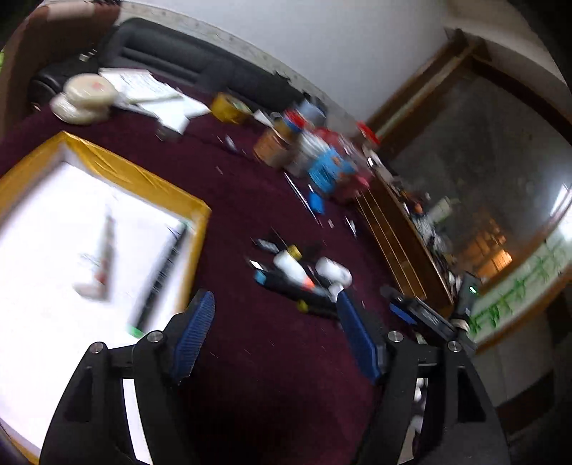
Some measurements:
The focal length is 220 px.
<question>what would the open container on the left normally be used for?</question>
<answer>holding or storing things</answer>
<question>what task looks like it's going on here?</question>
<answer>sorting small items from a pile into a box</answer>
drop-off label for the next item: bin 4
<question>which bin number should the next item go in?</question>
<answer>the next item should go in bin 4.</answer>
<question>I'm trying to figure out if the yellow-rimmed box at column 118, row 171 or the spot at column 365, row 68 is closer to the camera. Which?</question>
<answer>The yellow-rimmed box at column 118, row 171 is nearer.</answer>
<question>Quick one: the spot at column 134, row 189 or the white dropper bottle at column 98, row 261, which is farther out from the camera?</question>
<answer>The spot at column 134, row 189 lies farther out.</answer>
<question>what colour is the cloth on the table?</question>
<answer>dark maroon</answer>
